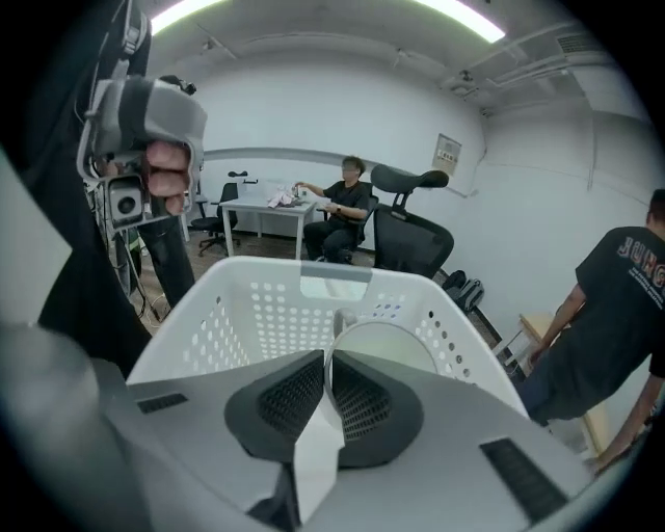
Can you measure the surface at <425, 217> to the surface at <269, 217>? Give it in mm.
2741 millimetres
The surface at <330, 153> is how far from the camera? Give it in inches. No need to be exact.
78 inches
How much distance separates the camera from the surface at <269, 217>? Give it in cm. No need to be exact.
254 centimetres
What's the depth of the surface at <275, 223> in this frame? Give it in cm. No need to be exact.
261 centimetres
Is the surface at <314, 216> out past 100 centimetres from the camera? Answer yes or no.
yes
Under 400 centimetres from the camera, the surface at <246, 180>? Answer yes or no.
yes
